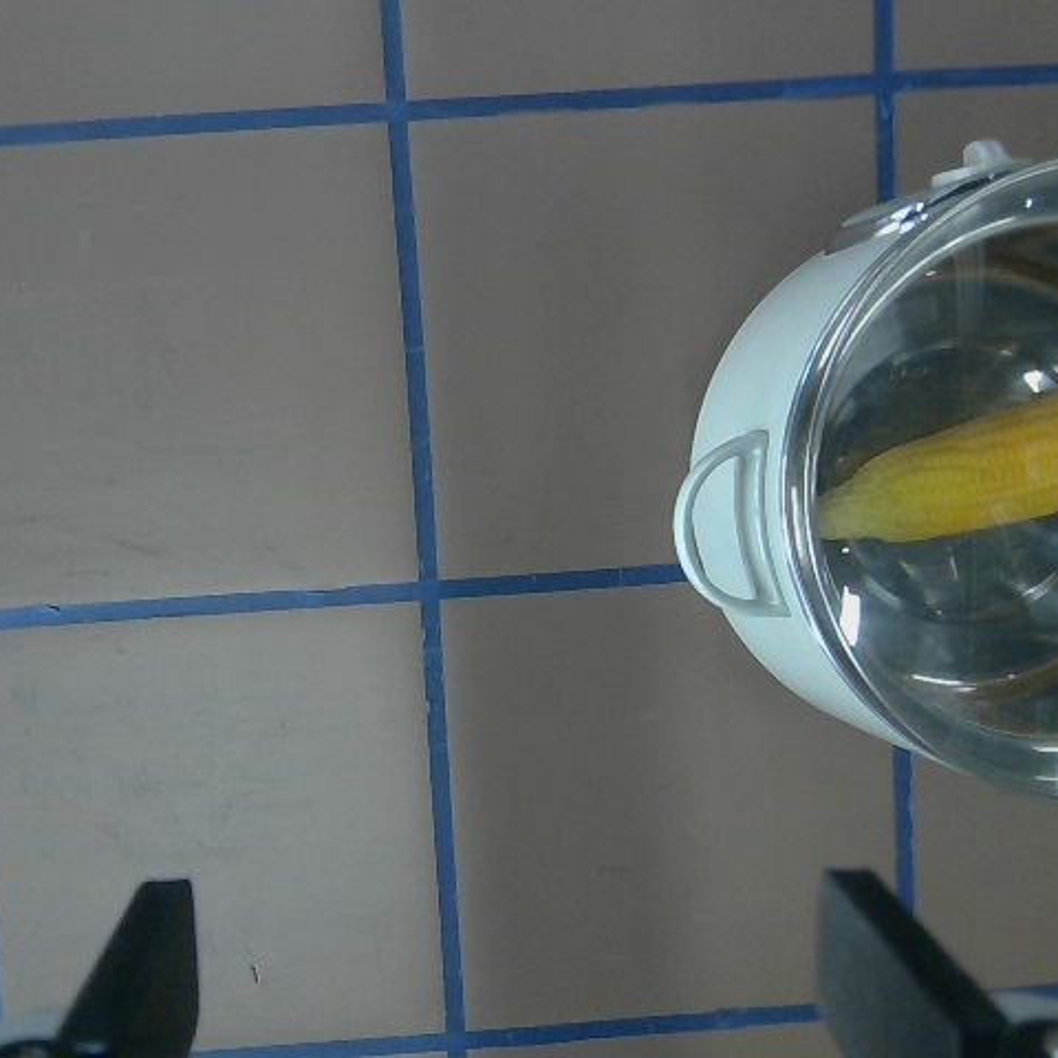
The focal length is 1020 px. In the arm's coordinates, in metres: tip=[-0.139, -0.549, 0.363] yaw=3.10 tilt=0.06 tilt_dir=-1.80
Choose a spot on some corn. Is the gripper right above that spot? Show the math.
Corn: at (1008, 468)
Going straight down, the gripper lands at: (436, 610)
Error right in the image ≈ 0.235 m
Error up in the image ≈ 0.068 m
Image right, in the arm's axes = (cos(yaw), sin(yaw)) = (cos(3.10), sin(3.10)) = (-0.999, 0.042)
Image up, in the arm's axes = (-sin(yaw), cos(yaw)) = (-0.042, -0.999)
Move = error right * image right + error up * image up = 0.235 * (-0.999, 0.042) + 0.068 * (-0.042, -0.999) = (-0.238, -0.058) m
Goal = tip + move = (-0.139, -0.549) + (-0.238, -0.058) = (-0.377, -0.607) m
Length of the move = sqrt((-0.238)^2 + (-0.058)^2) = 0.245 m
Lined up (within 0.02 m)? 0.245 >= 0.02, so no
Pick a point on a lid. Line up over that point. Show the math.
Lid: at (953, 567)
Going straight down, the gripper lands at: (436, 610)
Error right in the image ≈ 0.238 m
Error up in the image ≈ 0.023 m
Image right, in the arm's axes = (cos(yaw), sin(yaw)) = (cos(3.10), sin(3.10)) = (-0.999, 0.042)
Image up, in the arm's axes = (-sin(yaw), cos(yaw)) = (-0.042, -0.999)
Move = error right * image right + error up * image up = 0.238 * (-0.999, 0.042) + 0.023 * (-0.042, -0.999) = (-0.239, -0.013) m
Goal = tip + move = (-0.139, -0.549) + (-0.239, -0.013) = (-0.378, -0.562) m
Length of the move = sqrt((-0.239)^2 + (-0.013)^2) = 0.239 m
Already lined up (within 0.02 m)? 0.239 >= 0.02, so no
